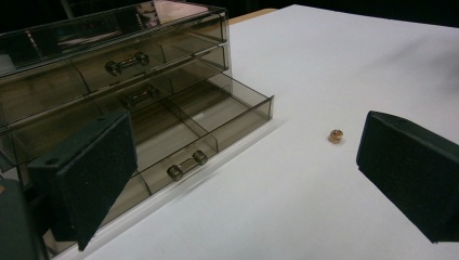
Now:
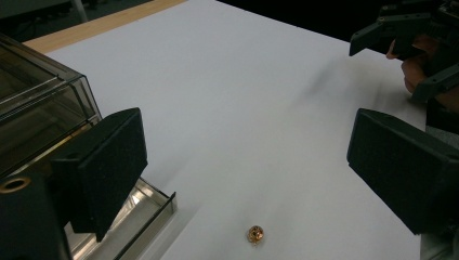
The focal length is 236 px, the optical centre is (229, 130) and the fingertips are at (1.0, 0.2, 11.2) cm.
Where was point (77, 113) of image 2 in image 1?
[212, 41]
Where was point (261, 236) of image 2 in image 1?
[341, 137]
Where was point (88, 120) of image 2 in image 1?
[218, 45]
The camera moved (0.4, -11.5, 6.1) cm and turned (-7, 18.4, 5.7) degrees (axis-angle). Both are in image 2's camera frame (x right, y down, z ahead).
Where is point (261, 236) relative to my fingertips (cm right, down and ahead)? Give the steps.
In image 1: (341, 137)
Lens distortion: small
With the camera's turn undone = (341, 137) rotated by (7, -18.4, -5.7) degrees = (257, 102)
Disparity in y = 102 - 236 = -134 px
Pixels from centre = 102 - 130 = -28 px
Depth = (focal length * move down - pixels from centre * move ahead) / disparity = (236 * (-11.5) - (-28) * 6.1) / (-134) = (-2714 - (-170.8)) / (-134) = -2543.2 / (-134) = 19.0 cm
Right of the camera = (x - centre x) * depth / focal length = (261 - 229) * 19.0 / 236 = 2.6 cm
Down from the camera = (y - centre y) * depth / focal length = (236 - 130) * 19.0 / 236 = 8.5 cm
Offset = (right, down, depth) - fingertips = (2.6, 8.5, 19.0) - (1.0, 0.2, 11.2) = (1.6, 8.3, 7.8) cm
Between the fingers? no
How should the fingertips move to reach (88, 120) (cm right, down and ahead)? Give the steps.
In image 1: (218, 45)
Lens distortion: small
With the camera's turn undone = (218, 45) rotated by (7, -18.4, -5.7) degrees = (124, 8)
Disparity in y = 8 - 120 = -112 px
Pixels from centre = 8 - 130 = -122 px
Depth = (focal length * move down - pixels from centre * move ahead) / disparity = (236 * (-11.5) - (-122) * 6.1) / (-112) = (-2714 - (-744.2)) / (-112) = -1969.8 / (-112) = 17.6 cm
Right of the camera: about -10.7 cm
Down from the camera: about -0.7 cm
Offset = (right, down, depth) - fingertips = (-10.7, -0.7, 17.6) - (1.0, 0.2, 11.2) = (-11.7, -0.9, 6.4) cm
Between the fingers? no
